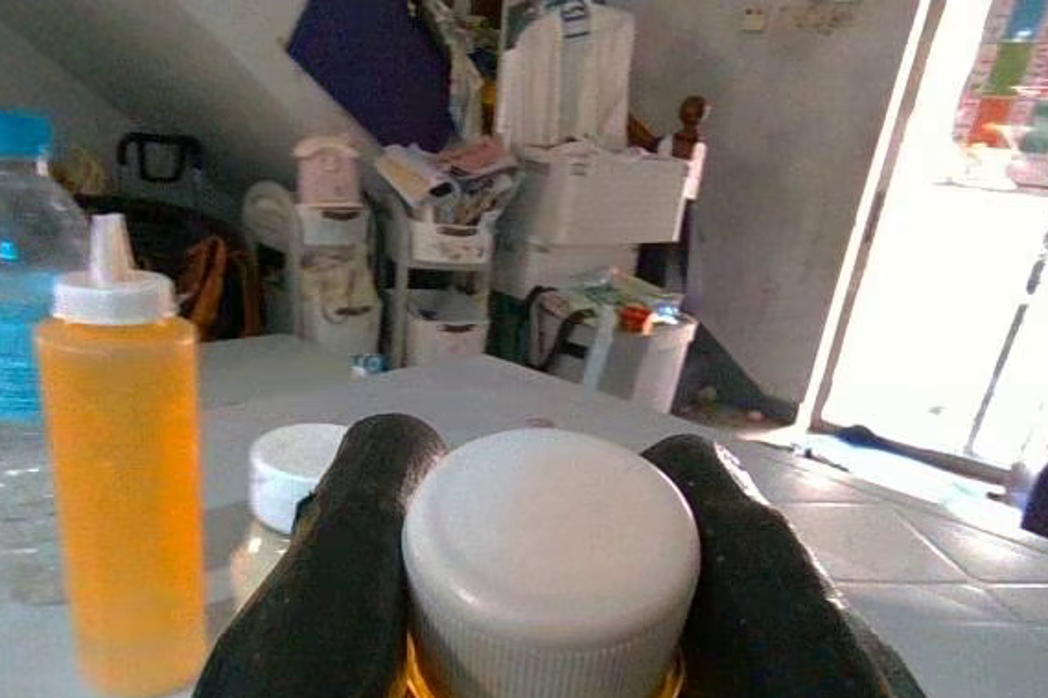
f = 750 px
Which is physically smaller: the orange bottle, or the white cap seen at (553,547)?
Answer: The white cap
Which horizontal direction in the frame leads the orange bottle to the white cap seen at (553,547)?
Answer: Right
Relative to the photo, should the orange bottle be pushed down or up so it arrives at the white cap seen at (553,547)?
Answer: Down
